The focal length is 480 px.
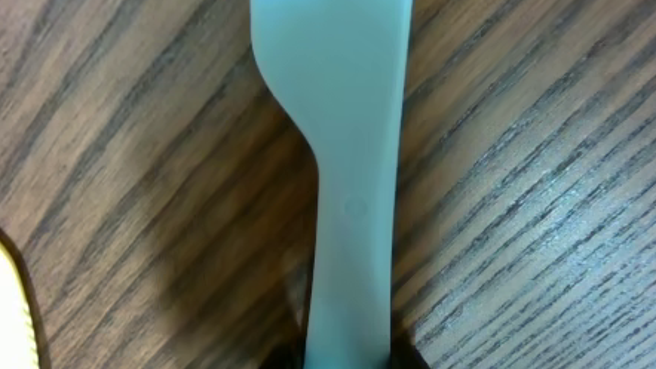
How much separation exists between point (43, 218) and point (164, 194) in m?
0.02

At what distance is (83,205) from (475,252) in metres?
0.07

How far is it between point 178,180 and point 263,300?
0.03 m

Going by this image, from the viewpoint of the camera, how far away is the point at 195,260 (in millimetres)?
88

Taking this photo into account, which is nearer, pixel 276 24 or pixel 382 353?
pixel 276 24

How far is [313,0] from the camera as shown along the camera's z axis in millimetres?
69

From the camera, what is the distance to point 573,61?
71mm

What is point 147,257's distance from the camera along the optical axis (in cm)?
8.8

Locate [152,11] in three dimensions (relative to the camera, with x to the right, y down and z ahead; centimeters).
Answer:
(-2.6, -2.5, 7.1)

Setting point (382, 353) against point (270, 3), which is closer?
point (270, 3)

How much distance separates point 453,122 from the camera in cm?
7.5

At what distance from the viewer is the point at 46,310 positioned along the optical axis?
0.09 meters

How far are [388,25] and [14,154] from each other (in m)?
0.07

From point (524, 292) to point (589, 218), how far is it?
1.8 centimetres

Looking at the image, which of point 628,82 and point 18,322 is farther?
point 18,322

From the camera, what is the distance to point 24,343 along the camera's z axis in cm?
9.7

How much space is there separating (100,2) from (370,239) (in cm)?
5.6

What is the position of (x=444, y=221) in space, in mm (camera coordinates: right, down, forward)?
(20, 6, 82)

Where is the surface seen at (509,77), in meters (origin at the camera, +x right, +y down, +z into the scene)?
(0.027, -0.016, 0.072)

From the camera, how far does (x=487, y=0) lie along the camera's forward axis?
68 millimetres

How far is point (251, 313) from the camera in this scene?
92 mm
